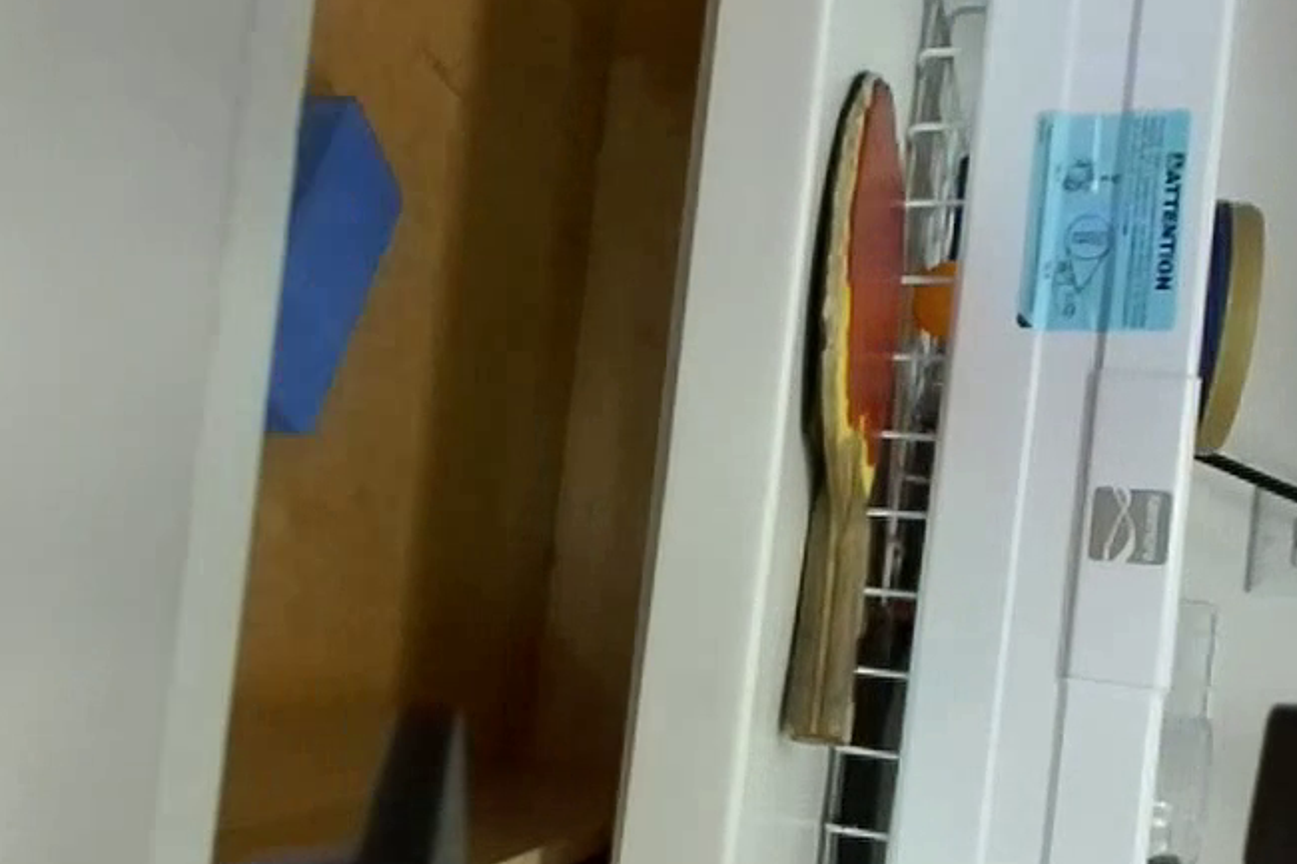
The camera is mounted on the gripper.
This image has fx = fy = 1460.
(1) What is the distance between the camera and the light-blue label located at (1106, 158)? In centimetres, please. No need to be exact. Say it as you would aloud.
Solution: sixty-two centimetres
(2) How long would the light-blue label located at (1106, 158) be if I held it up to a ruler? In centimetres, please. No need to be exact. Say it as you would aloud.
Solution: nine centimetres
(3) Please check if the light-blue label located at (1106, 158)'s width goes beyond 10 centimetres. Answer yes or no.
Solution: no
(4) Where along the depth axis is the blue sponge located at (344, 208), counting from the camera? In centimetres, please. No need to be exact. Say it as you would aloud.
Solution: forty-eight centimetres
